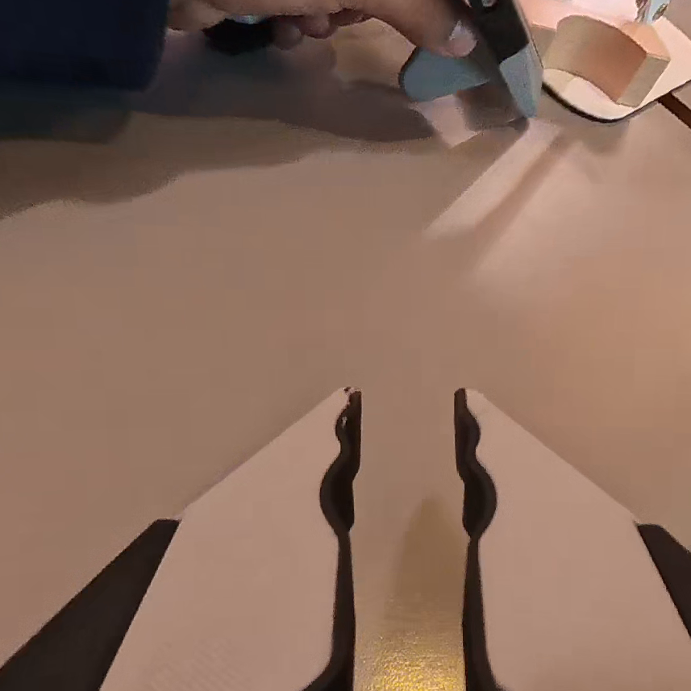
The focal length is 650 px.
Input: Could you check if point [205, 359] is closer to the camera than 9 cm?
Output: no
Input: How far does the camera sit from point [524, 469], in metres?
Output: Estimated at 0.102 m.
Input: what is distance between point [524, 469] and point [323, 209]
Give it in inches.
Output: I get 7.4 in.
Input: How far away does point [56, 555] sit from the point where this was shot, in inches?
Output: Roughly 6.6 in.
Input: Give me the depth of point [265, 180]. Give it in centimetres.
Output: 27.3 cm, roughly.
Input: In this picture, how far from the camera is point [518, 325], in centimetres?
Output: The depth is 26.2 cm.
